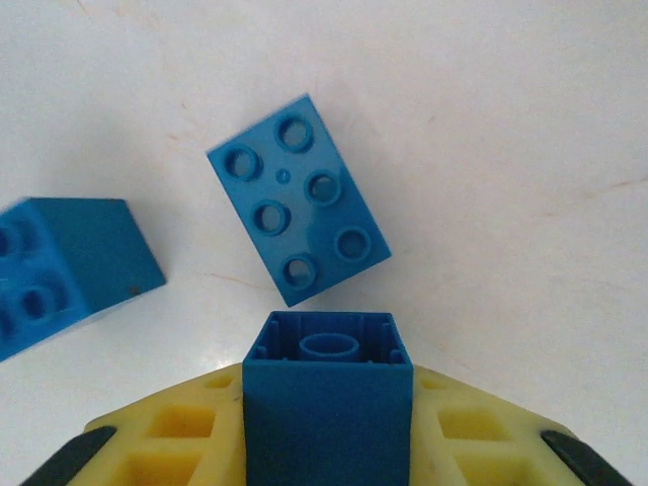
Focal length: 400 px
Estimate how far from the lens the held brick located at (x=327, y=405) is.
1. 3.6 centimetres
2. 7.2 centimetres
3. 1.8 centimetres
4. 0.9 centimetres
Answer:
2
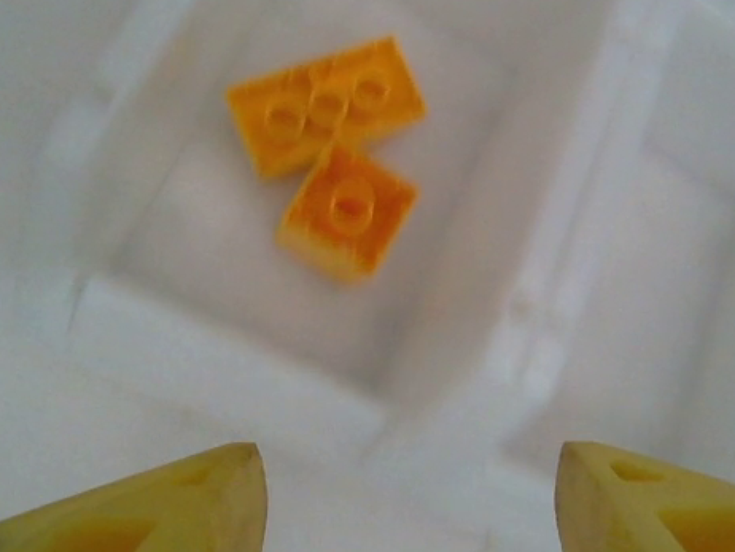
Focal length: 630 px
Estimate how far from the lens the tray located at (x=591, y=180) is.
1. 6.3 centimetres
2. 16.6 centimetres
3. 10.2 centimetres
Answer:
2
